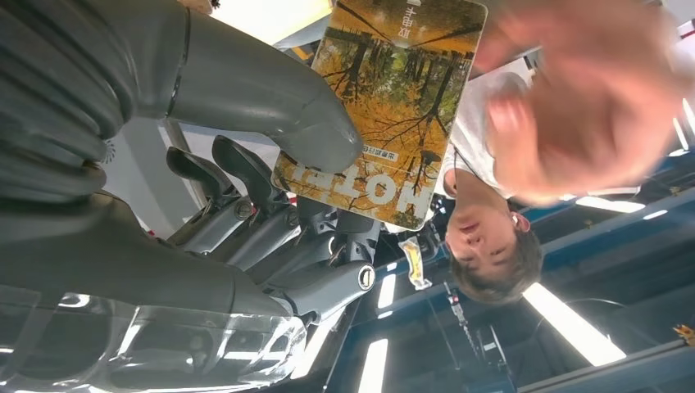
Which of these is closer to the viewer: pixel (399,210) or pixel (113,176)?
Answer:
pixel (399,210)
How far does pixel (113,176) sit from pixel (347,225), in inches?
Answer:
around 56 inches
What's the distance from my viewpoint to pixel (339,194), in inches?
Answer:
around 5 inches
Quick sanity check: pixel (347,225) more than 3 inches out from the camera? True or false?
Answer:
true
